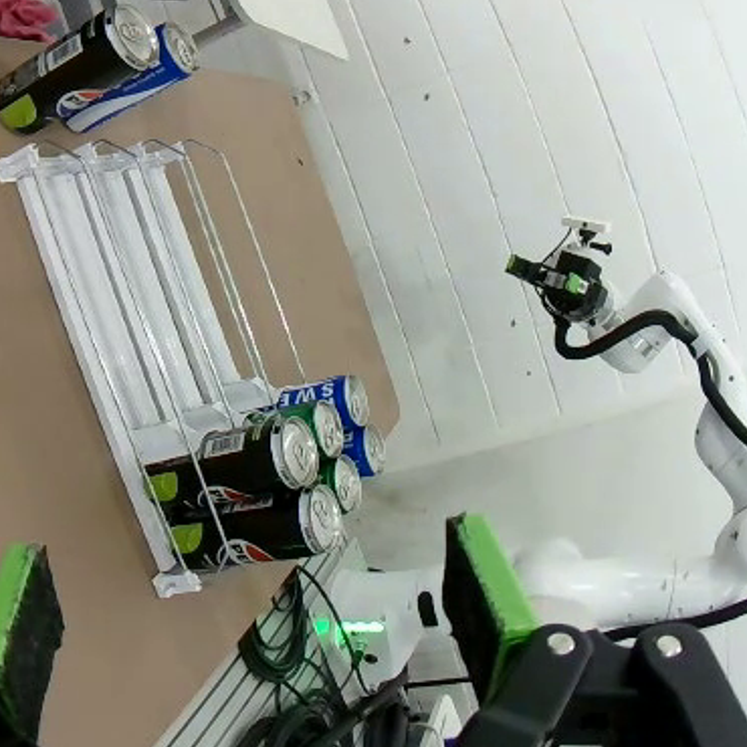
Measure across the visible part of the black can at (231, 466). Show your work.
True size ≈ 13.7 cm
Endpoints: (149, 487), (316, 445)
Apparent size = √((316 − 149)² + (487 − 445)²) = 172 px
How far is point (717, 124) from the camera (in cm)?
174.5
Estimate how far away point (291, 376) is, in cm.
88.8
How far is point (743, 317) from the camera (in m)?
1.794
